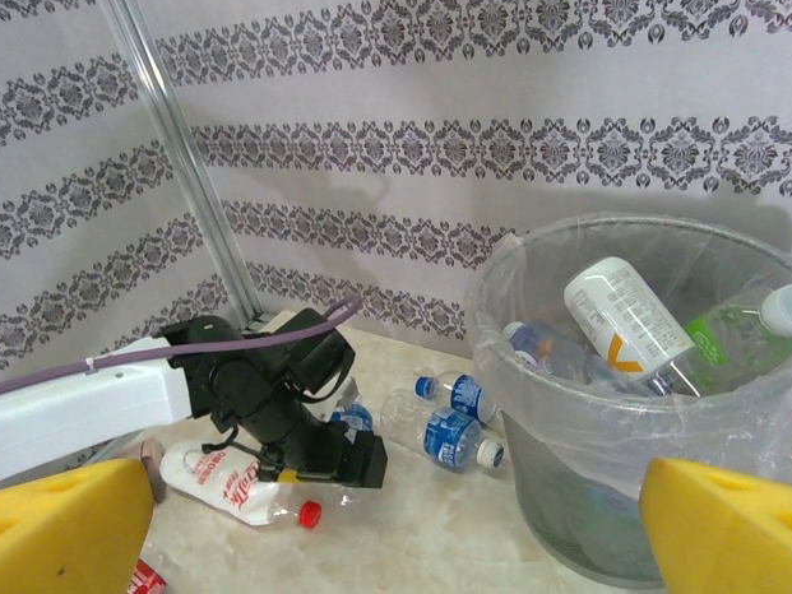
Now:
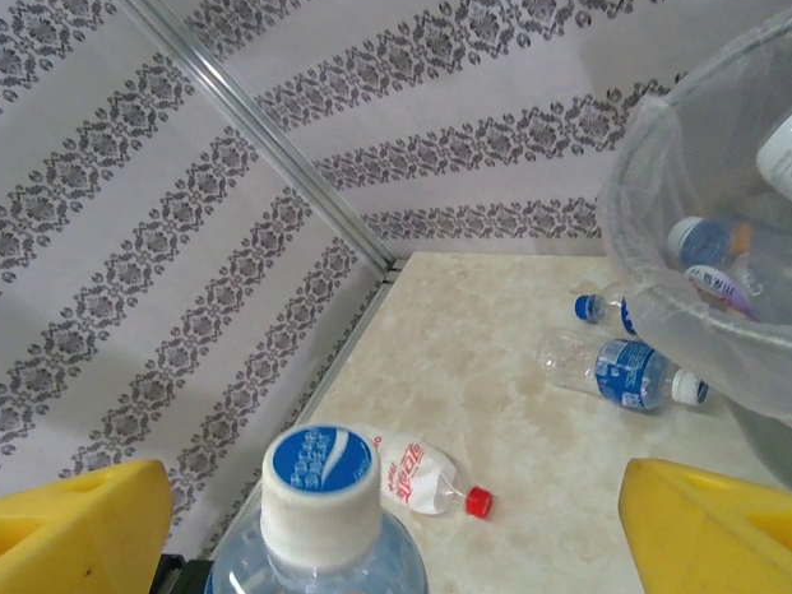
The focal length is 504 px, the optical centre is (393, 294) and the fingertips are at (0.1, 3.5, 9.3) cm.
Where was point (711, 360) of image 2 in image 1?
[519, 401]
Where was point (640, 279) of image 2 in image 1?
[487, 338]
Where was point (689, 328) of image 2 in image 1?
[510, 373]
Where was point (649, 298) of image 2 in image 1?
[489, 351]
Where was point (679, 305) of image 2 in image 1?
[506, 357]
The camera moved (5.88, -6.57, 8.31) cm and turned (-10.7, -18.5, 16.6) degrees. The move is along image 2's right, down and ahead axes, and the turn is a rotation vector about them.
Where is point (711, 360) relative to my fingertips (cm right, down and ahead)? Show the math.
Same point in image 1: (519, 401)
Lens distortion: small
With the camera's turn undone = (519, 401) rotated by (10.7, 18.5, -16.6) degrees = (725, 243)
Parallax in y = 243 − 360 = -117 px
Pixels from centre = 243 − 294 = -51 px
Depth = (focal length × move down − pixels from centre × move ahead) ÷ parallax = (504 × (-6.57) − (-51) × 8.31) ÷ (-117) = (-3311.28 − (-423.81)) ÷ (-117) = -2887.47 ÷ (-117) = 24.7 cm
Right of the camera ≈ 15.8 cm
Down from the camera ≈ 3.2 cm
From the fingertips = (right, down, depth) − fingertips = (15.8, 3.2, 24.7) − (0.1, 3.5, 9.3) = (15.7, -0.3, 15.4) cm
Would closing now pinch that exact spot? no
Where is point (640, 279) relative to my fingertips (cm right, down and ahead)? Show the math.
Same point in image 1: (487, 338)
Lens distortion: small
With the camera's turn undone = (487, 338) rotated by (10.7, 18.5, -16.6) degrees = (668, 185)
Parallax in y = 185 − 279 = -94 px
Pixels from centre = 185 − 294 = -109 px
Depth = (focal length × move down − pixels from centre × move ahead) ÷ parallax = (504 × (-6.57) − (-109) × 8.31) ÷ (-94) = (-3311.28 − (-905.79)) ÷ (-94) = -2405.49 ÷ (-94) = 25.6 cm
Right of the camera ≈ 12.7 cm
Down from the camera ≈ -0.8 cm
From the fingertips = (right, down, depth) − fingertips = (12.7, -0.8, 25.6) − (0.1, 3.5, 9.3) = (12.6, -4.3, 16.3) cm
Would closing now pinch that exact spot? no
